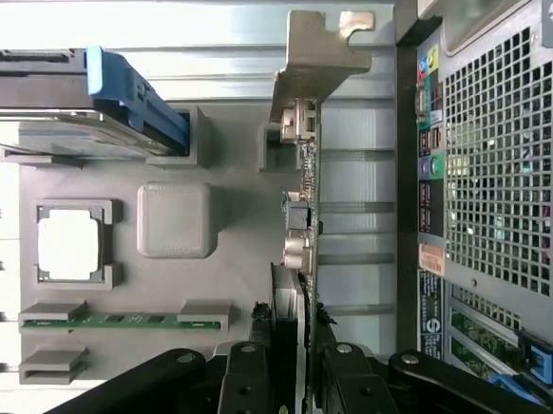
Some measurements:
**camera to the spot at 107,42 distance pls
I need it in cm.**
27.9 centimeters

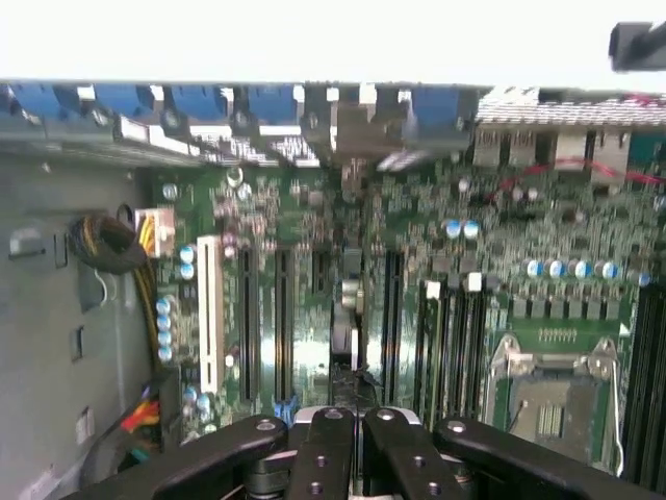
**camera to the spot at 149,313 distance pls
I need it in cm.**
23.2 centimeters

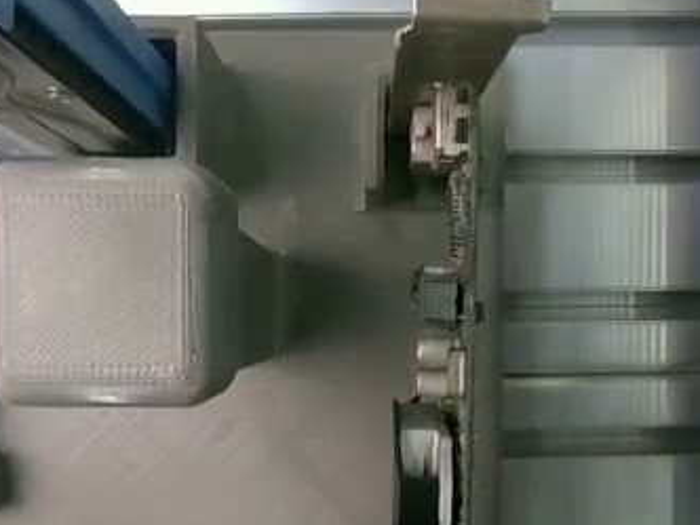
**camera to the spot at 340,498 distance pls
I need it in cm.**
23.3 centimeters

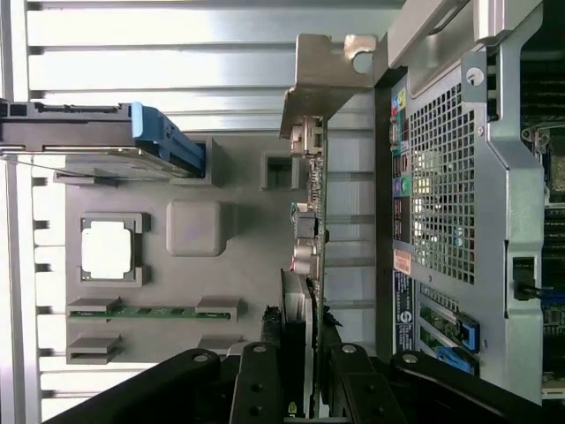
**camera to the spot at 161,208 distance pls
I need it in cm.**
31.2 centimeters

